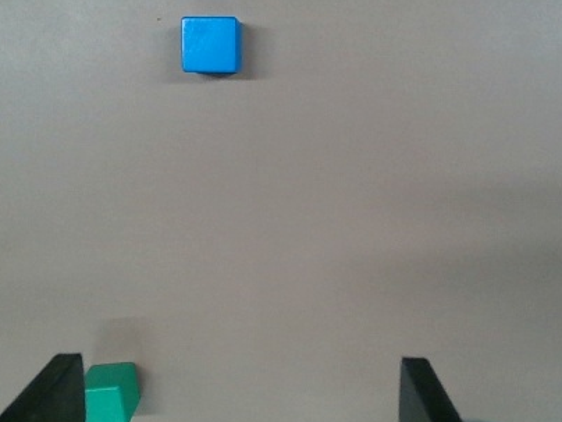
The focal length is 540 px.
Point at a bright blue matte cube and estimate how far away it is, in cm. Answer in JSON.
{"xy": [210, 39], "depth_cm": 48.2}
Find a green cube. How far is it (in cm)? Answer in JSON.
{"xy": [110, 385], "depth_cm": 55.4}
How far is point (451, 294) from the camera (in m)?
0.574
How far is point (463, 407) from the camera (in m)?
0.597
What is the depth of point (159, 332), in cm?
58.9
